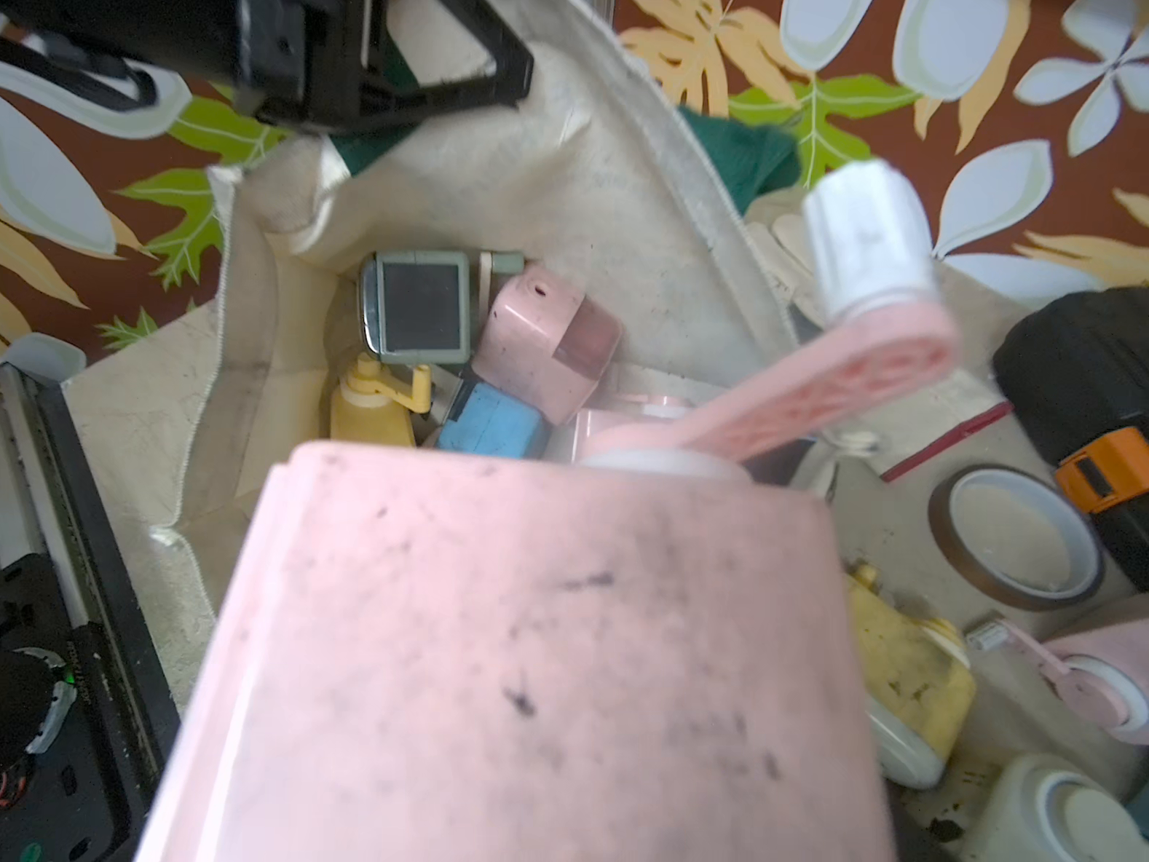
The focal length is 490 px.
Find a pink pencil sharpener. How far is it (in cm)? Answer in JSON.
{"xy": [547, 344], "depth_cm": 29.1}
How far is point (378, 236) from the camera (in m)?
0.248
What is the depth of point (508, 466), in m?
0.064
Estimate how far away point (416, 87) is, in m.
0.173
